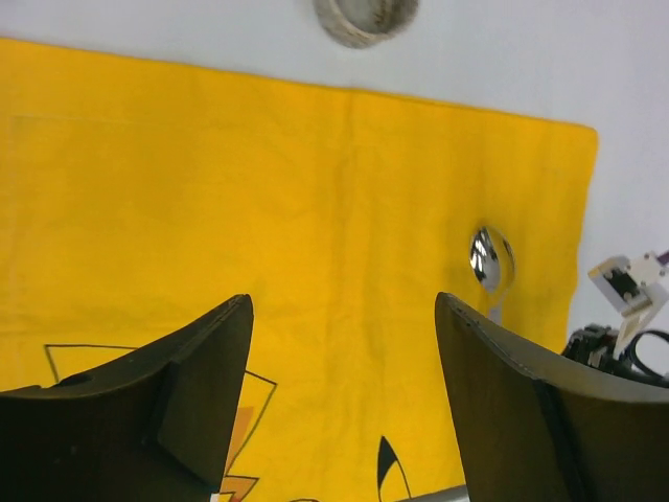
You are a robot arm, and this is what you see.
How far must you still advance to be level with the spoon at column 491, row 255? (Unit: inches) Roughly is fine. 7 in from the fingertips.
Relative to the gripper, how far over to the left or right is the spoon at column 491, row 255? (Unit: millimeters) Should be 145 mm to the right.
